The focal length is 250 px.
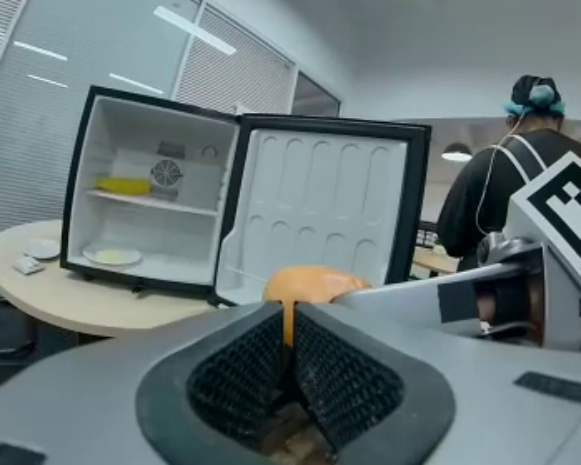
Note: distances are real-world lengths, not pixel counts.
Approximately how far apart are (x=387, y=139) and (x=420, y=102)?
2436 mm

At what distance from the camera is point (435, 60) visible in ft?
6.63

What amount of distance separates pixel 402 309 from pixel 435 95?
281.8cm

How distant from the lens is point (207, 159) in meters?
0.75

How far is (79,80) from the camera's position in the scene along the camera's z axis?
0.99 metres

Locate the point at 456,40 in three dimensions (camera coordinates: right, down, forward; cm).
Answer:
(176.2, -186.9, 181.4)

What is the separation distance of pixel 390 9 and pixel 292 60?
1.51 meters

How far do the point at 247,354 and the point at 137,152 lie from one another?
79.9 cm

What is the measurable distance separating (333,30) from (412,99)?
1.21 meters

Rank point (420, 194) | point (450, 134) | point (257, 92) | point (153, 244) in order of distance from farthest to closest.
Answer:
point (450, 134), point (257, 92), point (153, 244), point (420, 194)

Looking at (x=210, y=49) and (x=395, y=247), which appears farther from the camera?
(x=210, y=49)

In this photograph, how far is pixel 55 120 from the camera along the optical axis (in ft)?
3.24

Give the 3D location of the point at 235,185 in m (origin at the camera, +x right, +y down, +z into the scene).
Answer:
(-0.124, -0.102, 0.549)

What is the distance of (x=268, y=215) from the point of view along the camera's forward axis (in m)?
0.54

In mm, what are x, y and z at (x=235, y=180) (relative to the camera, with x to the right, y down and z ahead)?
(-124, -114, 548)

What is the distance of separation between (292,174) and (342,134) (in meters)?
0.13

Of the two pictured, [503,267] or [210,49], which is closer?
[503,267]

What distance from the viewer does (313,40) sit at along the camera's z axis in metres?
2.12

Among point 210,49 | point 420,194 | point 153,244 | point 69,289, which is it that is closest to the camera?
point 420,194

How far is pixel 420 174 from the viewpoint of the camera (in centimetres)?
40.8

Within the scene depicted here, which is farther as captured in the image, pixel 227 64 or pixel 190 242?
pixel 227 64

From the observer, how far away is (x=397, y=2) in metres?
1.94

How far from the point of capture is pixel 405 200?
1.389 ft
